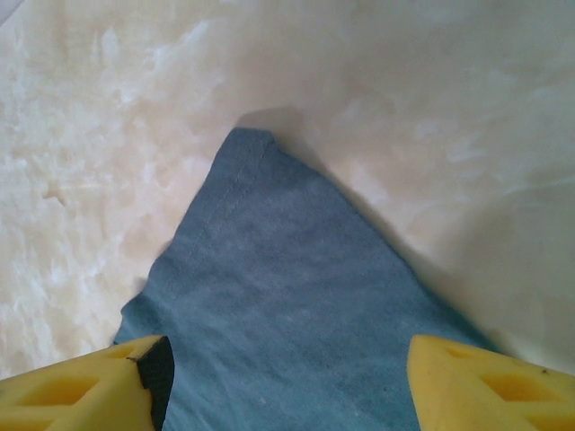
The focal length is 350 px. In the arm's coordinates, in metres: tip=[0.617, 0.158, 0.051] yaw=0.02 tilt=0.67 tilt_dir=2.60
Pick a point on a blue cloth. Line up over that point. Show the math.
Blue cloth: at (290, 310)
Going straight down, the gripper lands at: (342, 313)
Error right in the picture ≈ -0.021 m
Error up in the picture ≈ -0.003 m
Picture right, in the arm's axes = (cos(yaw), sin(yaw)) = (cos(0.02), sin(0.02)) = (1.000, 0.020)
Picture up, in the arm's axes = (-sin(yaw), cos(yaw)) = (-0.020, 1.000)
Move = error right × picture right + error up × picture up = -0.021 × (1.000, 0.020) + (-0.003) × (-0.020, 1.000) = (-0.021, -0.003) m
Target = tip + move = (0.617, 0.158) + (-0.021, -0.003) = (0.596, 0.155) m
Distance to move = √((-0.021)² + (-0.003)²) = 0.021 m
Lined up before the move (within 0.02 m)? 0.021 ≥ 0.02, so no
